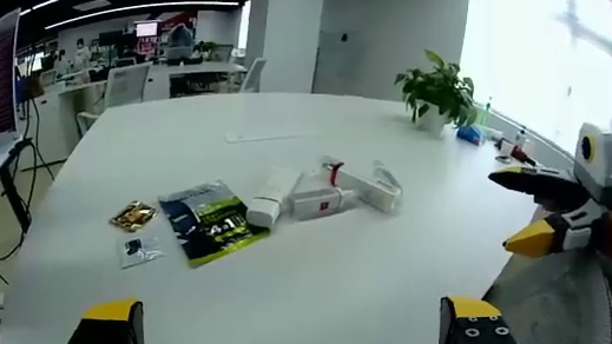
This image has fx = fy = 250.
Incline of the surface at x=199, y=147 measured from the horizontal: 0°
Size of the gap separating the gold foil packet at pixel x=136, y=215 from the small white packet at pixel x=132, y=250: 1.5 cm
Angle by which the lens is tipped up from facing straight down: 62°
